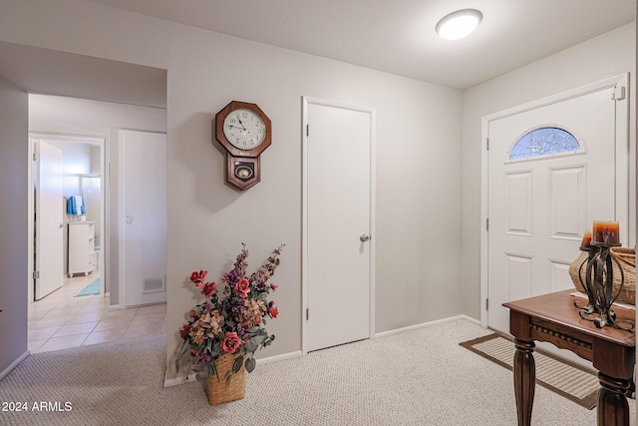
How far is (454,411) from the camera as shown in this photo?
70.9 inches

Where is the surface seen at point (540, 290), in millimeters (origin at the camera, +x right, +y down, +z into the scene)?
(1837, 644, 2602)

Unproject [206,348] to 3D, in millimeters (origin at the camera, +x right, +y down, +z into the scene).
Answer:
(-655, 792, 1836)

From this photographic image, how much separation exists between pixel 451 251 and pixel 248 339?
2218 mm

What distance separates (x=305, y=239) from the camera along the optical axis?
97.7 inches

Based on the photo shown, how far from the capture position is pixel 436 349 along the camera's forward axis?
8.46 ft

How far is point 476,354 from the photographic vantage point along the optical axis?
8.16ft

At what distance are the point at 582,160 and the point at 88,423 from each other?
3593 mm

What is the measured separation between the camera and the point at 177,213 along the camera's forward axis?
211 cm

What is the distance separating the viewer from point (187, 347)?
2.05 metres

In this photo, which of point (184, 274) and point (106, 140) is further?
point (106, 140)

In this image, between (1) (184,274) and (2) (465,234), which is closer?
(1) (184,274)

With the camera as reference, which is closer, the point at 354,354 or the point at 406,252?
the point at 354,354

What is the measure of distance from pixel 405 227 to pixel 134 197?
3.14 m

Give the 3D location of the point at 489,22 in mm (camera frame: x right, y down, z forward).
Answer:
(1117, -1244, 2053)

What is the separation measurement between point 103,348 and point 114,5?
2.56m

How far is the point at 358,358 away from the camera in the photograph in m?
2.44

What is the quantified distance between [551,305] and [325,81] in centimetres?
214

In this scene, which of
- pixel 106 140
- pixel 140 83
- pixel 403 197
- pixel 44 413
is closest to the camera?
pixel 44 413

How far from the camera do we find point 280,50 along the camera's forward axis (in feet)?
7.86

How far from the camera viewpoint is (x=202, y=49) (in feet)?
7.07

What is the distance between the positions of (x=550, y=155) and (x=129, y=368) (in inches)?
142

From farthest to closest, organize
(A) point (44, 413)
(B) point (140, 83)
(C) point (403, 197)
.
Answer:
(C) point (403, 197)
(B) point (140, 83)
(A) point (44, 413)
